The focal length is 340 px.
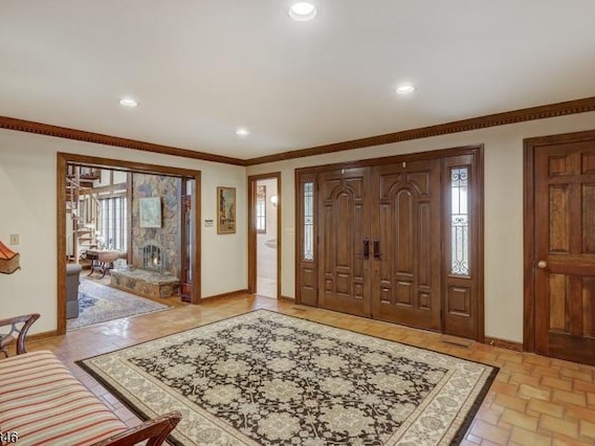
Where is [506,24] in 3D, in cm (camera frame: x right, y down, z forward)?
(120, -114, 196)

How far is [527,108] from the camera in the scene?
3.41 metres

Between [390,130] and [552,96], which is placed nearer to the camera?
[552,96]

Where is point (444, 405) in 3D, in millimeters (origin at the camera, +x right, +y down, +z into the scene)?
(1089, 1353, 2525)

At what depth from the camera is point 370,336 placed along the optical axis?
158 inches

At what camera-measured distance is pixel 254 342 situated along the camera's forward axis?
12.4ft

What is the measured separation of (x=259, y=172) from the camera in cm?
615

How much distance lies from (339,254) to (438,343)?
1.80 m

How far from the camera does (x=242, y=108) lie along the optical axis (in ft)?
11.1

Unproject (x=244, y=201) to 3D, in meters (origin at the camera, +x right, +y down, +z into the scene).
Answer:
(-0.98, -0.40, 6.33)

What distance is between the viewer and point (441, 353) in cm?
352

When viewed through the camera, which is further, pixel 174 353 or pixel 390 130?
pixel 390 130

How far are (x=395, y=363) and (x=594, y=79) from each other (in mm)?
2906

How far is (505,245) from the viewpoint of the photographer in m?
3.69

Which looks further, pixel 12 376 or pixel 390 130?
pixel 390 130

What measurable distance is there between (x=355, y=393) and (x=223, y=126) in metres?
3.10

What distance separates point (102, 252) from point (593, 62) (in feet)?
30.7

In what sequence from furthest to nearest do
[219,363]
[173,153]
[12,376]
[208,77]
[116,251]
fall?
1. [116,251]
2. [173,153]
3. [219,363]
4. [208,77]
5. [12,376]

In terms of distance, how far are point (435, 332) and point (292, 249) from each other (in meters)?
2.49

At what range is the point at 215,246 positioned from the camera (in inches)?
232

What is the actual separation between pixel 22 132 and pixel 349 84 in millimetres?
3658

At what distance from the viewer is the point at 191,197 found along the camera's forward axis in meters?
5.72

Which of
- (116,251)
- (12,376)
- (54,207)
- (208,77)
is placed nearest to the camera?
(12,376)
